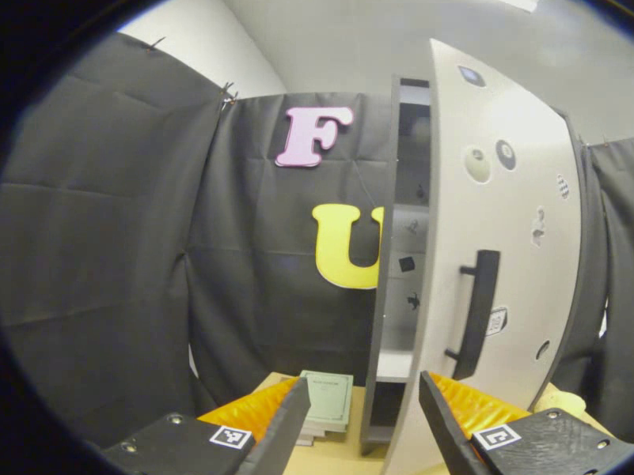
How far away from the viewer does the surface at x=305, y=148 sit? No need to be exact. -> I'd say 1005 mm.
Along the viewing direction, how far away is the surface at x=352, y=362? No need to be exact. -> Approximately 852 mm.
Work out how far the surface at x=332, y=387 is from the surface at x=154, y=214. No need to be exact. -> My estimate is 932 mm.
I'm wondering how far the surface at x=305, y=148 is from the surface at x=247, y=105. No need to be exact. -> Best guess: 474 mm.
